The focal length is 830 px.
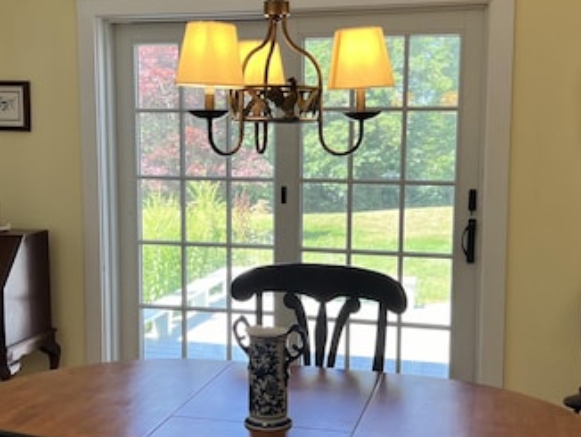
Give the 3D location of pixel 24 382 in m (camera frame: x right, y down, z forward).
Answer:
(-0.73, 0.45, 2.25)

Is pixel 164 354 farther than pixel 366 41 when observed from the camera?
Yes

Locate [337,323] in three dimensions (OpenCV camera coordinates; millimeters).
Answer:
(145, 325, 2555)

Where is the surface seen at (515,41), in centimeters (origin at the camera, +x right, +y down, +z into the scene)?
(90, -70, 331)

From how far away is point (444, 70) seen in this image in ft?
11.4

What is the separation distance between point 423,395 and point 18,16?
266 cm

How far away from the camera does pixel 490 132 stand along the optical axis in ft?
11.0

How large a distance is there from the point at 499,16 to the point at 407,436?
200 cm

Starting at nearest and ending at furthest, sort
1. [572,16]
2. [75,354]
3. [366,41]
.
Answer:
[366,41] → [572,16] → [75,354]

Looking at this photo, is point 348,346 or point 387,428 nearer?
point 387,428

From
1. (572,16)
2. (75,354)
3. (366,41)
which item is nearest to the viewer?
(366,41)

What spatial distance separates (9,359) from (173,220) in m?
0.95

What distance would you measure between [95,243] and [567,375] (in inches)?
84.0

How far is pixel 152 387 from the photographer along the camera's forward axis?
2.21m

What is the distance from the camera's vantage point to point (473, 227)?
350cm

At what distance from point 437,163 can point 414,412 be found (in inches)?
65.9

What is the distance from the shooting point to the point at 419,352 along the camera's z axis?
3.67m

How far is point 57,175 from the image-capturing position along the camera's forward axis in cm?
381

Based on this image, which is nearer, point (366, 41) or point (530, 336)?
point (366, 41)

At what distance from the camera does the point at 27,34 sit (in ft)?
12.4

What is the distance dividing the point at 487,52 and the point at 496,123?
0.29 metres

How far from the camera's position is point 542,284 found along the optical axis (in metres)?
3.40

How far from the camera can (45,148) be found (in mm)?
3819
